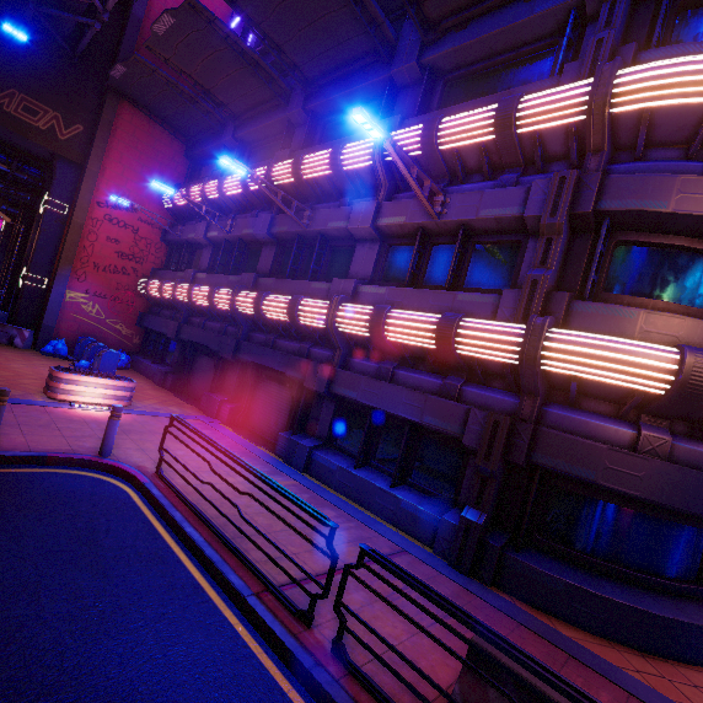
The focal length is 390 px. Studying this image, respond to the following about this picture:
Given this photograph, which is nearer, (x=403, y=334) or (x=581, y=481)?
(x=581, y=481)

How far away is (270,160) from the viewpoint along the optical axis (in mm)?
14148

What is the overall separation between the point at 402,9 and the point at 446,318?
446 inches

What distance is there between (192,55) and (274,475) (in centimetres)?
1538

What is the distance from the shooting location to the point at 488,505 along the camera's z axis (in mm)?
7223

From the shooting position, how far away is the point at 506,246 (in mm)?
9015

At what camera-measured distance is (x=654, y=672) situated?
5.68 m

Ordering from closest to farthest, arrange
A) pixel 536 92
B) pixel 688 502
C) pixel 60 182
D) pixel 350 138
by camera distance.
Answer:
pixel 688 502 < pixel 536 92 < pixel 350 138 < pixel 60 182

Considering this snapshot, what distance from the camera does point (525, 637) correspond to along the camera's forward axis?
5.67 meters

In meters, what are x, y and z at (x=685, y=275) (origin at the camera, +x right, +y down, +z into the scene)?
(5.98, -1.34, 7.20)

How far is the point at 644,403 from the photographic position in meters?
6.59

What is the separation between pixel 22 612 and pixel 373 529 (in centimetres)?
571

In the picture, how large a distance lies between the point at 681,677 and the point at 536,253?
708 centimetres

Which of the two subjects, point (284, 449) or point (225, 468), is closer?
point (225, 468)

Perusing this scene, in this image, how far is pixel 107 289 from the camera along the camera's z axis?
1964 centimetres

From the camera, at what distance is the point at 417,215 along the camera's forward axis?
9.98 meters

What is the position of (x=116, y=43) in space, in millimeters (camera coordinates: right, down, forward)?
(-12012, -15657, 20278)

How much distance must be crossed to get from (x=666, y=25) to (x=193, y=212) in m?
18.4

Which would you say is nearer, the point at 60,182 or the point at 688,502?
the point at 688,502

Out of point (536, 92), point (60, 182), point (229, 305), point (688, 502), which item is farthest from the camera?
point (60, 182)

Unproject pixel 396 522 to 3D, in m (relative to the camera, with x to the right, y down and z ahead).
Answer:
(0.98, 3.76, 8.52)

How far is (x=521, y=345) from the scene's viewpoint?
7.00 meters

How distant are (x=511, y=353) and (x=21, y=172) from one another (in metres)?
26.5
